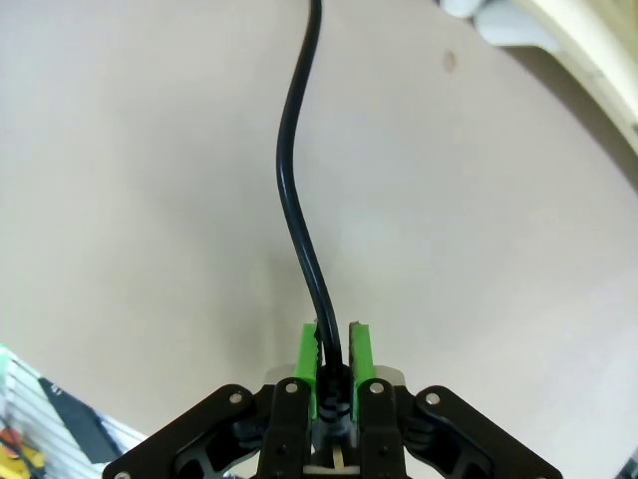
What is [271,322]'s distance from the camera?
23.4 centimetres

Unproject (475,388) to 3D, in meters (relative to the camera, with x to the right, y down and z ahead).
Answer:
(0.128, 0.116, 0.263)

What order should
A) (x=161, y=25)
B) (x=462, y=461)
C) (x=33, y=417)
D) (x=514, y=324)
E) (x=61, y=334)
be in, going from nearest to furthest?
(x=462, y=461)
(x=161, y=25)
(x=61, y=334)
(x=514, y=324)
(x=33, y=417)

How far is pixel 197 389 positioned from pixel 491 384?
0.23 meters

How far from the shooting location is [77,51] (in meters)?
0.18

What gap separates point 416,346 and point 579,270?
0.16 metres

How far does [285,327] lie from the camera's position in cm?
23.5

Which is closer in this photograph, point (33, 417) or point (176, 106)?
point (176, 106)

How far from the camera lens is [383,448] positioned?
0.08 m

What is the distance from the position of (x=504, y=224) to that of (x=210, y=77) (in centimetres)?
22.4

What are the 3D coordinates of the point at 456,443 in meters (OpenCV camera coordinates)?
(0.037, 0.053, 0.083)

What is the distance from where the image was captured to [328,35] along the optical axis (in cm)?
20.3

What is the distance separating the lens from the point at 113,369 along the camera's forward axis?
0.23m

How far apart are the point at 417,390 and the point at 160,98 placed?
0.28 meters

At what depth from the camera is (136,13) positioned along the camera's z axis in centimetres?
18.4

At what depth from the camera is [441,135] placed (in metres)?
0.22

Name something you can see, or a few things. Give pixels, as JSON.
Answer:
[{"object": "cable", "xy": [284, 170]}]
